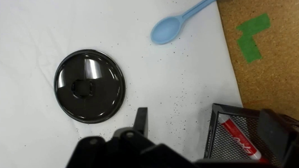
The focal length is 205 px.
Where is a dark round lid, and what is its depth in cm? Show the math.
Position in the image: (104, 100)
Opposite edges: (89, 49), (89, 123)
Apparent size = 123 − 49 = 74 px
Actual size ≈ 12.2 cm
Depth = focal length × actual size / apparent size = 205 × 12.2 / 74 = 33.8 cm
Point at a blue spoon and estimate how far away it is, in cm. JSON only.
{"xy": [166, 30], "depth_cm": 31.3}
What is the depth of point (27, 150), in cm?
37.1
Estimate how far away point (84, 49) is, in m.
0.34
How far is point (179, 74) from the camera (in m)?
0.32
